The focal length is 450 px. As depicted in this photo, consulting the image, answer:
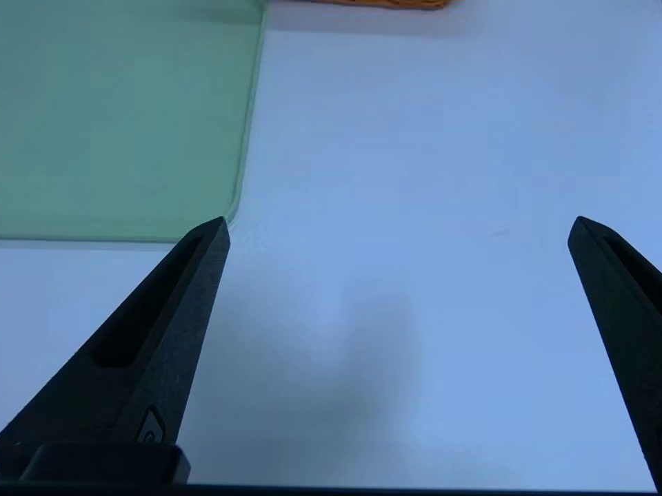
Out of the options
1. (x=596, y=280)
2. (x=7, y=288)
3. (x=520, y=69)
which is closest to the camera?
(x=596, y=280)

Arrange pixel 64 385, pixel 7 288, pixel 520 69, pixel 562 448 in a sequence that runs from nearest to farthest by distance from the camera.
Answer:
pixel 64 385 < pixel 562 448 < pixel 7 288 < pixel 520 69

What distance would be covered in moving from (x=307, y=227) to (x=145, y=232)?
0.360 feet

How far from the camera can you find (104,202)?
325mm

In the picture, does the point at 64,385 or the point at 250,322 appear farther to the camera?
the point at 250,322

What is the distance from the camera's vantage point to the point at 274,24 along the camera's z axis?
413 millimetres

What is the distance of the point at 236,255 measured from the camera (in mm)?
307

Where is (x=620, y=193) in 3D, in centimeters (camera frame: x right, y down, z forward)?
(22.3, -4.2, 33.0)

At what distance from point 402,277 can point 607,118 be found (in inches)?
9.30

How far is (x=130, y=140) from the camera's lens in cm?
35.0

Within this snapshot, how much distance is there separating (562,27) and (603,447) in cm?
37.4

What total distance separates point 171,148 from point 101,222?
0.075 m

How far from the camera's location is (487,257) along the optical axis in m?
0.306

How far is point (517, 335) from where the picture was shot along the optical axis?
0.922 feet

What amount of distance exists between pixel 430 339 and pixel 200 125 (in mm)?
238

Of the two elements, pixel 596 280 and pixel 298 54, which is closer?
pixel 596 280

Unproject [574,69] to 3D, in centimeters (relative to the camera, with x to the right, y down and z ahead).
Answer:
(22.0, -16.2, 39.0)

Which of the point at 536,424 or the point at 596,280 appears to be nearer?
the point at 596,280

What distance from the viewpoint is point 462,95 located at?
1.230ft

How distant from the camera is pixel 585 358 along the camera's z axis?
0.273m

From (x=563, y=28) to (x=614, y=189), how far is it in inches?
7.31

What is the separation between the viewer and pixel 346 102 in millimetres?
370

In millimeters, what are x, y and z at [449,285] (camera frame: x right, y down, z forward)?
(80, 25, 297)
